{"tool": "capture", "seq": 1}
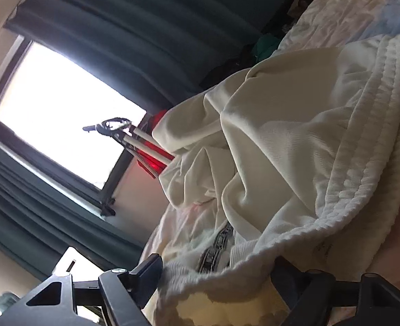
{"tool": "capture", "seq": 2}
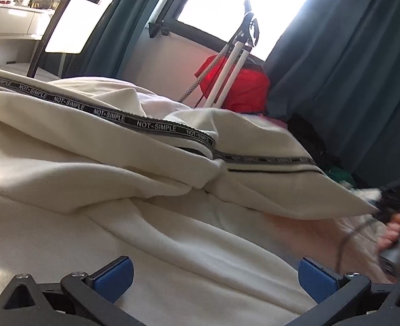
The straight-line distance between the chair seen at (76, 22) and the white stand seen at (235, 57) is seventy-five centimetres.
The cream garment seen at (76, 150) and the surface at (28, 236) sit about ten centimetres from each other.
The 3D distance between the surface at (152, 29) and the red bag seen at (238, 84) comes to seventy-seven centimetres.
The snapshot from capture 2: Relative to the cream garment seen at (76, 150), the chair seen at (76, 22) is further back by seventy-five centimetres.
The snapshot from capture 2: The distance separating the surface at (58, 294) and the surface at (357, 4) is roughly one hundred ninety-five centimetres.
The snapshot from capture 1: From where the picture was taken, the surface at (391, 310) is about five centimetres away.
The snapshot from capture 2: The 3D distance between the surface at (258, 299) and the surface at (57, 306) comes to fifteen centimetres.
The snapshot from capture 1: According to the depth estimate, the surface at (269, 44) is one hundred twenty-one centimetres from the camera.
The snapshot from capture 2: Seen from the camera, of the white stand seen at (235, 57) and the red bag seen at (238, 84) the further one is the red bag.
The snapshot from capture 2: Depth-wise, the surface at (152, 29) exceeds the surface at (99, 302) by one hundred forty-six centimetres.
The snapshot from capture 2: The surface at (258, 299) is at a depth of seventeen centimetres.
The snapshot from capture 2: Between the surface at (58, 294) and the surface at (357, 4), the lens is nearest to the surface at (58, 294).
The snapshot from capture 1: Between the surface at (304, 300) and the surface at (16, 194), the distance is two hundred four centimetres.
